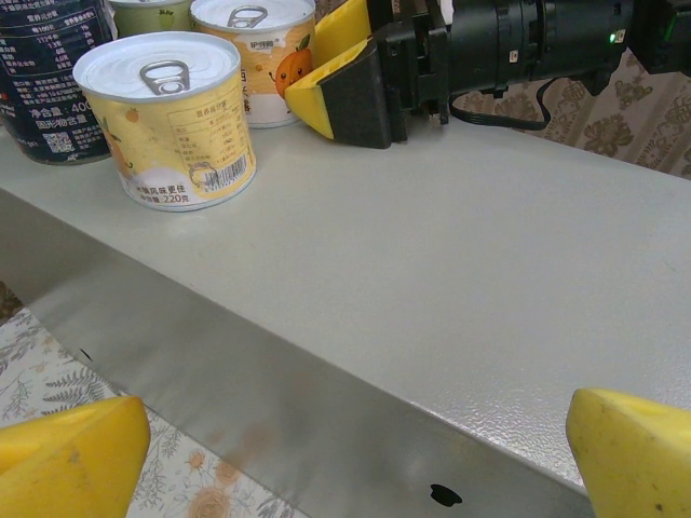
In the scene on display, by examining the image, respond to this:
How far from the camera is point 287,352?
0.569 feet

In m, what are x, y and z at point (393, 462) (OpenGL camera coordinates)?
(0.021, -0.094, -0.194)

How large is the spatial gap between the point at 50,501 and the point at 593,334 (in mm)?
183

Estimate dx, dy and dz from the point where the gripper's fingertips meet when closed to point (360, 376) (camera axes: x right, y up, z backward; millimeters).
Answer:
(2, -9, -64)

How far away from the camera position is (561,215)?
22.3 centimetres

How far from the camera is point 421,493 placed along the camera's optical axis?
20.4cm

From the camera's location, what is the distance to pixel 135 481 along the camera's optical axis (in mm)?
92

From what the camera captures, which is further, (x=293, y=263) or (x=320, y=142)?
(x=320, y=142)

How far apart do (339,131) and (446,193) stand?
7.6cm

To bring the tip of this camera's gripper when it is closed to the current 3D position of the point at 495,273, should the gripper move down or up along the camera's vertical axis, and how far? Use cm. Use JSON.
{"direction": "up", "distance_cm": 2.8}

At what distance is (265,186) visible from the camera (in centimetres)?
23.5

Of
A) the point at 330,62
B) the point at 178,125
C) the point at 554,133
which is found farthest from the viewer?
the point at 554,133

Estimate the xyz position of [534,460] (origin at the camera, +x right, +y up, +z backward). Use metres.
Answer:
(0.062, -0.067, -0.138)

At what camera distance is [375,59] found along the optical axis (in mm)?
225

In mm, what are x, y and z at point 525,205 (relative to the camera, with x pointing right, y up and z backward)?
(96, 29, -228)

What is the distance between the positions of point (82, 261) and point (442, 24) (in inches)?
9.21

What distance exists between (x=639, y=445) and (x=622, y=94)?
2.247ft

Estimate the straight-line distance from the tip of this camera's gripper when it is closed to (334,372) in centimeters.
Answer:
7.1

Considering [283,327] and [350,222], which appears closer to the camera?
[283,327]

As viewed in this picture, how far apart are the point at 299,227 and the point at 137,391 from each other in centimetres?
34.8

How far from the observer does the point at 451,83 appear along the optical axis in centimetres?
24.0

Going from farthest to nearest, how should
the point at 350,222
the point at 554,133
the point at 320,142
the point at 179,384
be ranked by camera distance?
1. the point at 554,133
2. the point at 179,384
3. the point at 320,142
4. the point at 350,222

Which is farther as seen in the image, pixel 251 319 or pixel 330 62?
pixel 330 62

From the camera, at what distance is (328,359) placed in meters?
0.16

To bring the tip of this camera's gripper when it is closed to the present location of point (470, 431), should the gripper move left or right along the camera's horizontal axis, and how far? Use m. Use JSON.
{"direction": "right", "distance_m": 0.040}

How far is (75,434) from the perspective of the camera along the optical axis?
2.90 inches

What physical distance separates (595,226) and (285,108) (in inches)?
7.63
